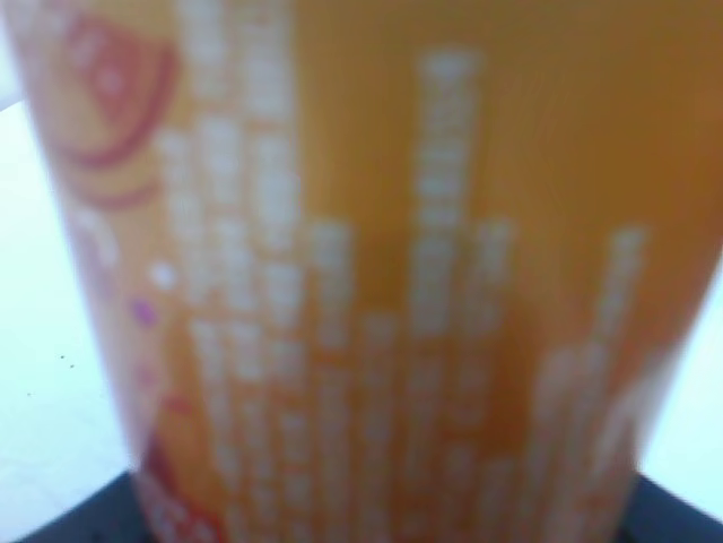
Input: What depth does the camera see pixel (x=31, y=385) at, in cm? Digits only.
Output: 23.2
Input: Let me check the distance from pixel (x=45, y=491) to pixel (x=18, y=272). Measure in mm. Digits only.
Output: 146
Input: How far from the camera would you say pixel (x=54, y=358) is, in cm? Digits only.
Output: 24.5
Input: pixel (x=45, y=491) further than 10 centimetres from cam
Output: Yes.
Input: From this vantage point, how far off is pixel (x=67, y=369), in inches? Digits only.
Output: 9.4
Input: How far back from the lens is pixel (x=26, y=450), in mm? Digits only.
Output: 205
